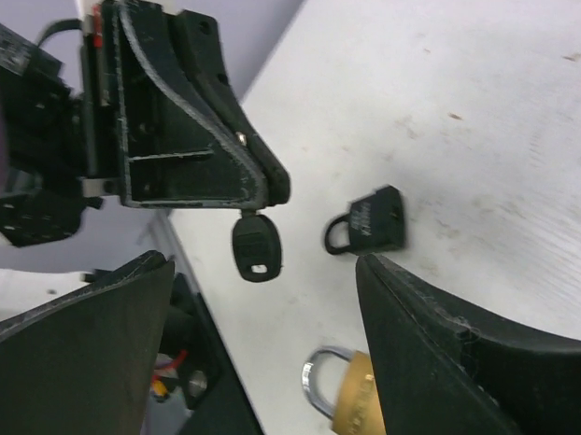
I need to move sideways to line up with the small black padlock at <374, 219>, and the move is 94 millimeters to the right.
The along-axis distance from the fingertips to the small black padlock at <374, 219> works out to 141 millimeters.
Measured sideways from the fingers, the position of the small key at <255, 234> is 3 millimeters to the left.
